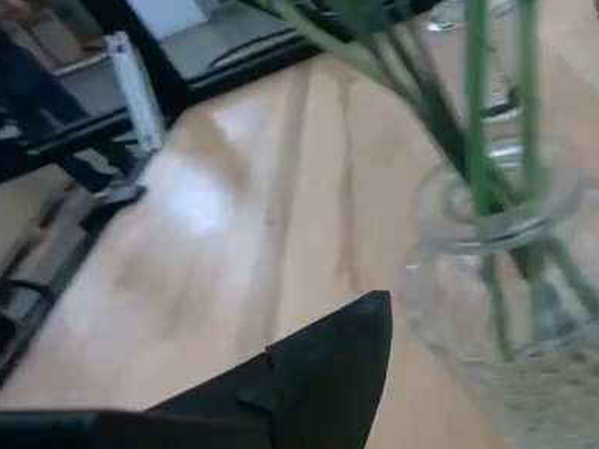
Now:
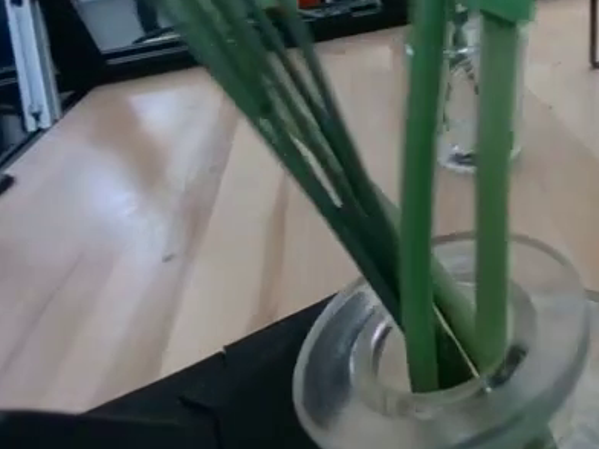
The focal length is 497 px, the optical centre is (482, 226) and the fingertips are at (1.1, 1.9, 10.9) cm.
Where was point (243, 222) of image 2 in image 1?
[321, 194]
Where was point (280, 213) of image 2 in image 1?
[348, 183]
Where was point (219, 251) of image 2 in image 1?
[306, 216]
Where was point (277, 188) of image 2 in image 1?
[344, 164]
